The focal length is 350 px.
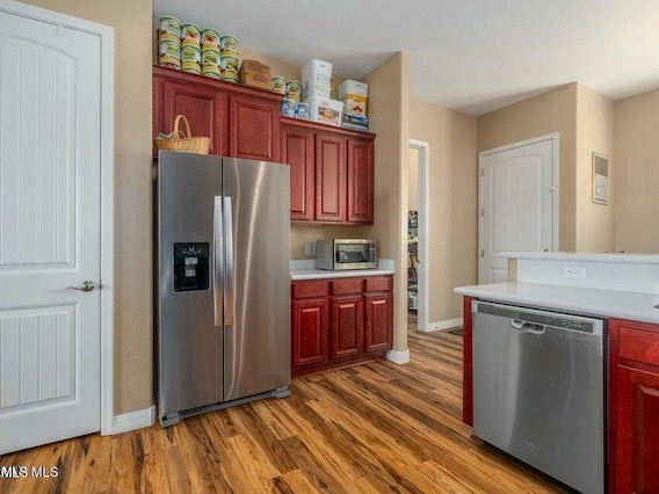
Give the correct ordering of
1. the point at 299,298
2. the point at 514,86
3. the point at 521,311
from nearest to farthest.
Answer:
the point at 521,311
the point at 299,298
the point at 514,86

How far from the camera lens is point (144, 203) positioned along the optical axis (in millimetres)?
2190

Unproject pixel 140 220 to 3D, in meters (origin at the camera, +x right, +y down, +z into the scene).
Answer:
(-1.22, -0.17, 2.18)

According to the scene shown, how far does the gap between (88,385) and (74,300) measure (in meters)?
0.52

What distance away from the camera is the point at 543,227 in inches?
167

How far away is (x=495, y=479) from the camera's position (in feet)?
5.75

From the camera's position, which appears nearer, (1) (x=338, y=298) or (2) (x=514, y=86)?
(1) (x=338, y=298)

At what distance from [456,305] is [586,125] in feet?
8.58

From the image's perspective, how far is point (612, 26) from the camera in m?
3.00

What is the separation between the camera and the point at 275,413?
238 centimetres

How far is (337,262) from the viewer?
3.31m

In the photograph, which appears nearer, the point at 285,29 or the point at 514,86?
the point at 285,29

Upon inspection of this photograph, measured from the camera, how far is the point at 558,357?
5.35ft

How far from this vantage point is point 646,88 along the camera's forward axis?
164 inches

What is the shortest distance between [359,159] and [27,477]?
3396 mm

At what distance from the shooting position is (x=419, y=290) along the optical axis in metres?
4.57

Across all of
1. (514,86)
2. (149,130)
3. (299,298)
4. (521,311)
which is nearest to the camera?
(521,311)

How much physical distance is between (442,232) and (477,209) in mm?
758

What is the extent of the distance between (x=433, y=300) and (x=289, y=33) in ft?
11.4

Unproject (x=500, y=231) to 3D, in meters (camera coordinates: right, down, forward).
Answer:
(2.26, -0.21, 4.68)

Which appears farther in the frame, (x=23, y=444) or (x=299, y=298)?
(x=299, y=298)

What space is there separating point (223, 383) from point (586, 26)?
408cm

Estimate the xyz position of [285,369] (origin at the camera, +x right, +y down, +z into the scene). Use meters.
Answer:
(-0.34, 0.94, 2.63)
